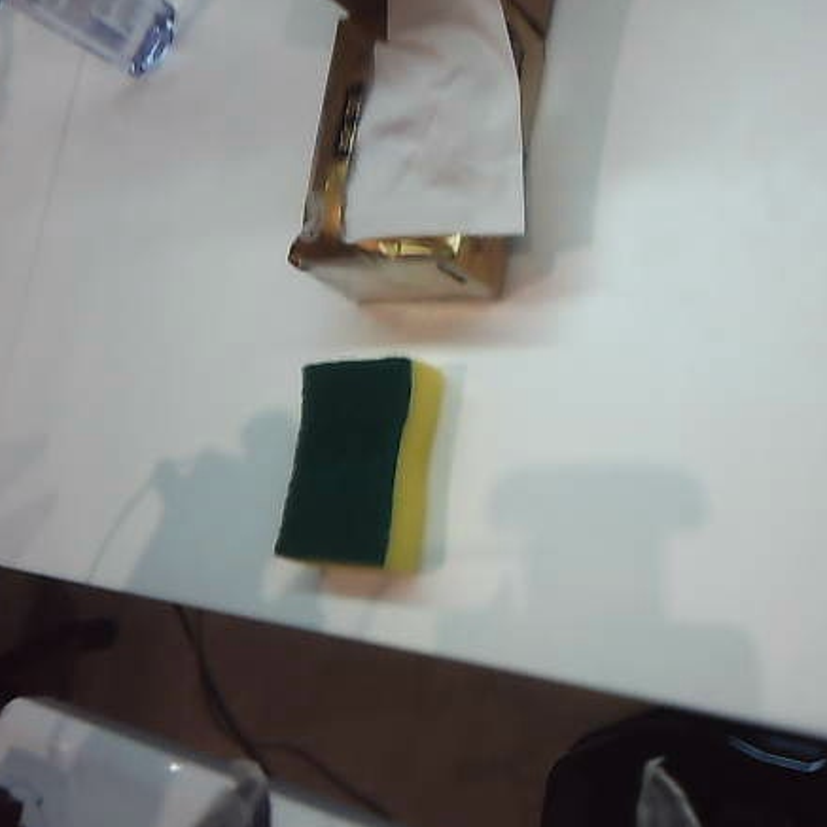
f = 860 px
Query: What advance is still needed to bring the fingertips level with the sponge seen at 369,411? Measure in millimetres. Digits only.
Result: 300
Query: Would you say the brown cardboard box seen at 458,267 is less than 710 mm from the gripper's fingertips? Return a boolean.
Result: True
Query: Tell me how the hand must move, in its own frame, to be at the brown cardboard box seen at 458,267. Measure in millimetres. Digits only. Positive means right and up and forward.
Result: (-34, -54, 313)
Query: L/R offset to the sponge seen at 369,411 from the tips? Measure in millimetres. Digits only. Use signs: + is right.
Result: -79
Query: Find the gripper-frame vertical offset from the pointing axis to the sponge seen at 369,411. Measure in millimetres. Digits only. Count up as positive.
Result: -122
